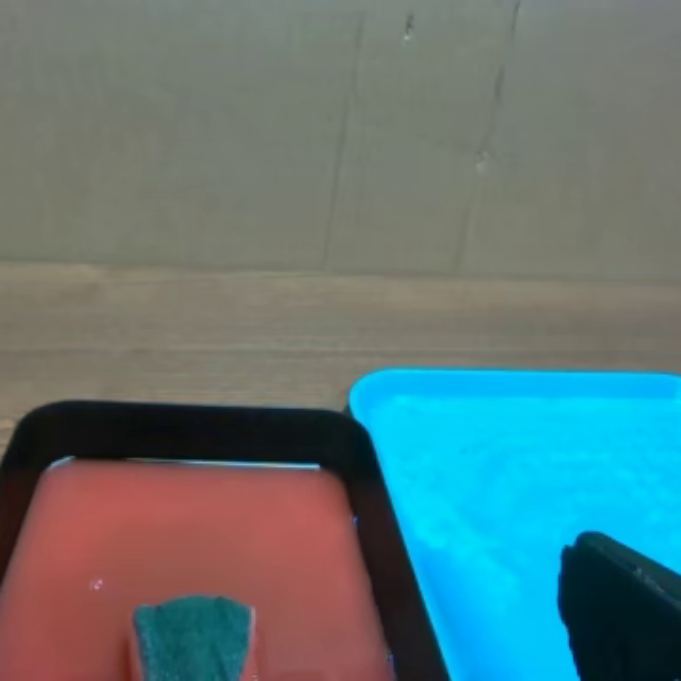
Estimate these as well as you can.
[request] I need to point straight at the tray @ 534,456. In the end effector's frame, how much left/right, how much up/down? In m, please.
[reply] 0.170 right, then 0.163 down
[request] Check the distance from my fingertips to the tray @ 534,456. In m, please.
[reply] 0.340
